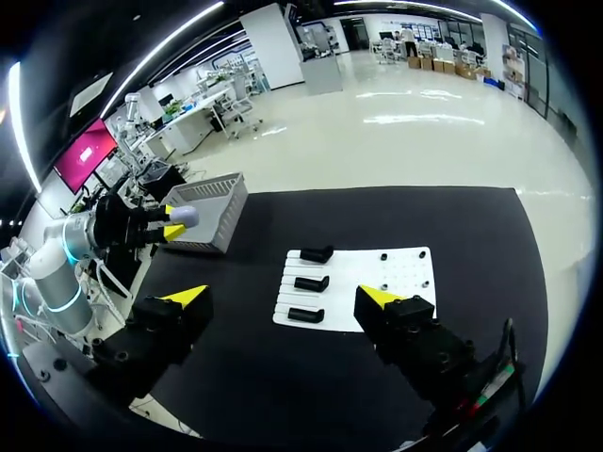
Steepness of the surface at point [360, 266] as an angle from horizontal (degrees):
1
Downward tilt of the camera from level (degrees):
51
